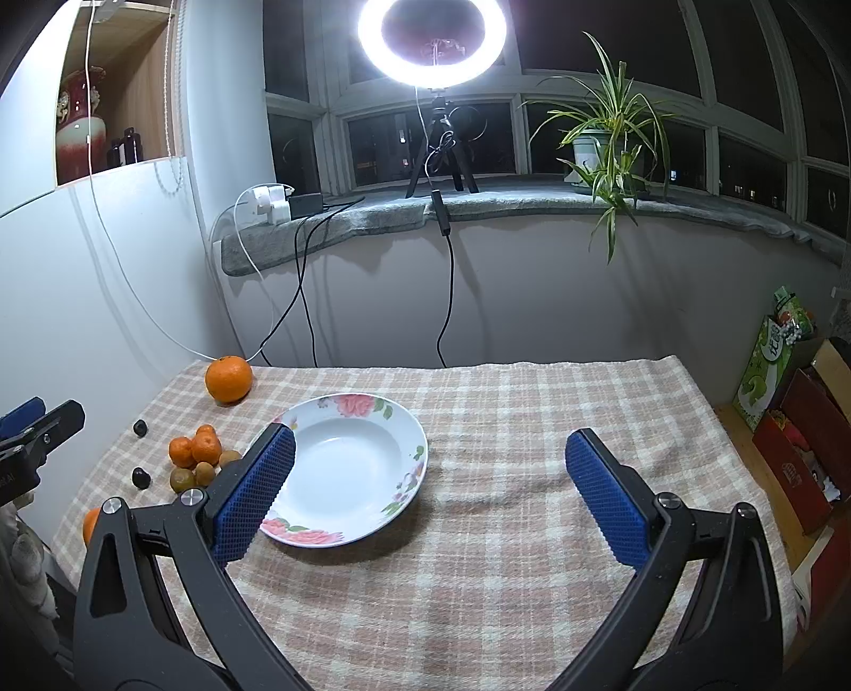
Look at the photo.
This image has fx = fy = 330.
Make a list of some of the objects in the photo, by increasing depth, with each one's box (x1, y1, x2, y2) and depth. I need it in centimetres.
brown kiwi fruit: [170, 468, 196, 494]; 24.5 cm
brown kiwi fruit: [194, 462, 216, 487]; 26.4 cm
orange fruit: [169, 436, 196, 469]; 28.0 cm
orange fruit: [191, 433, 222, 466]; 28.8 cm
white floral plate: [260, 393, 428, 548]; 29.4 cm
green potted plant: [532, 32, 670, 263]; 35.3 cm
orange fruit: [205, 356, 253, 404]; 37.9 cm
black tripod: [406, 95, 479, 198]; 49.3 cm
white power adapter: [252, 184, 295, 225]; 50.5 cm

